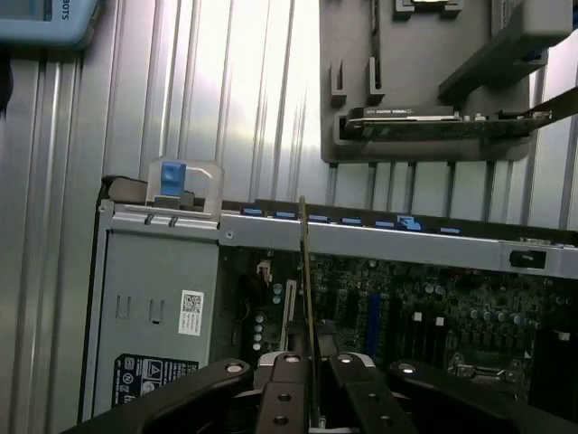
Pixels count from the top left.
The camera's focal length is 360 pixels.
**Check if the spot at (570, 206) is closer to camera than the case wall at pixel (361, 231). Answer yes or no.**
No

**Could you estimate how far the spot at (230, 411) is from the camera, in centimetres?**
9.6 centimetres

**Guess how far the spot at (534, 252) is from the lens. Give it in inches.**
7.7 inches

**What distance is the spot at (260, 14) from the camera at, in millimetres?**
367 millimetres

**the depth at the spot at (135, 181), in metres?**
0.234 metres

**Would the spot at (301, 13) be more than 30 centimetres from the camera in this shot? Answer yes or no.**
Yes

